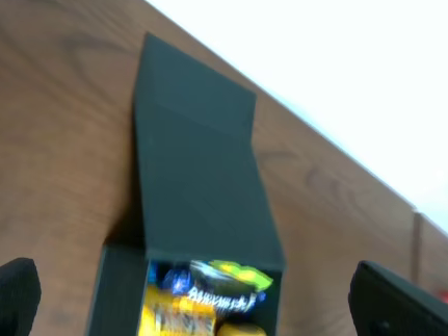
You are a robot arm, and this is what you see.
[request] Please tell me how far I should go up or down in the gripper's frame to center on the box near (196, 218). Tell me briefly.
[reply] Go 13.1 centimeters down.
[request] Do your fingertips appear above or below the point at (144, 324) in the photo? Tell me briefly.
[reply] The fingertips appear above the point at (144, 324) in the photo.
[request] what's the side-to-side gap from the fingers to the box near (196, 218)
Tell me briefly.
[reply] My estimate is 0.5 centimeters to the right.
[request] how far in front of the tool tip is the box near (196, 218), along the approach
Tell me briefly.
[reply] Around 20.6 centimeters to go.
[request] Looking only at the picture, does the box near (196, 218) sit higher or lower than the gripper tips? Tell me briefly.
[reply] In the picture, the box near (196, 218) appears higher than the gripper tips.
